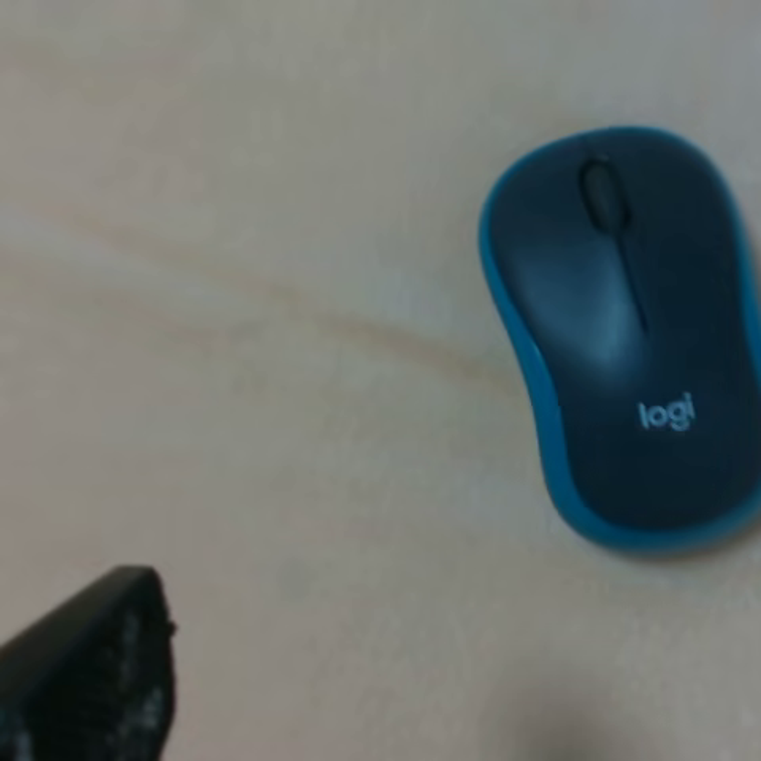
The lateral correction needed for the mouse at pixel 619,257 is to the right.
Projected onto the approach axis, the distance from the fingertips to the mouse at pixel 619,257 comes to 9 cm.
